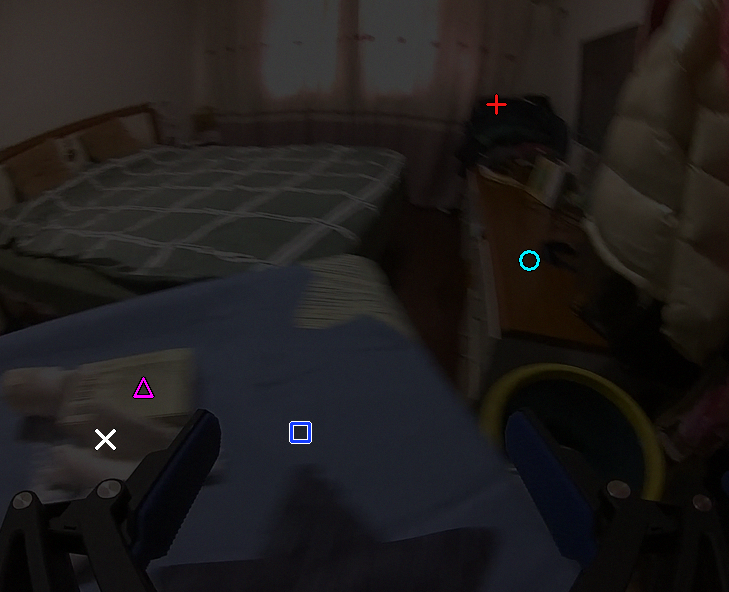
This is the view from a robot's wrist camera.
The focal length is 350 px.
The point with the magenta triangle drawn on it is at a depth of 0.237 m.
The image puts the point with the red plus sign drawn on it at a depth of 2.286 m.
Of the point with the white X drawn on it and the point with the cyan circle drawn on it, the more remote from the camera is the point with the cyan circle drawn on it.
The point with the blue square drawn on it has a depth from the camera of 0.254 m.
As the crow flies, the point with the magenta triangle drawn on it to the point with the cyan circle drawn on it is 0.976 m.
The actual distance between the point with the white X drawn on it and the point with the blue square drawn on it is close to 0.158 m.
